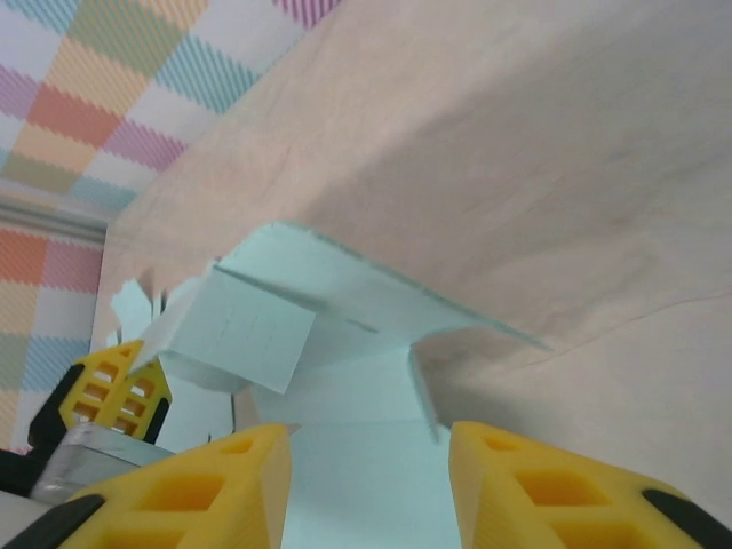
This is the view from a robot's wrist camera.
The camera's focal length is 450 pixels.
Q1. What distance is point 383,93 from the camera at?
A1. around 34.2 centimeters

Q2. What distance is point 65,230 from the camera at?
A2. around 79.5 centimeters

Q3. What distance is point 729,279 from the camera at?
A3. around 17.4 centimeters

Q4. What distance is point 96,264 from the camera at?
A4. around 83.4 centimeters

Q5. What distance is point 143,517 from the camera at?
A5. around 5.9 centimeters

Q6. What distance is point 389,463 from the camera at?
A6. around 26.0 centimeters

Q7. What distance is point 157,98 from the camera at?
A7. around 53.7 centimeters

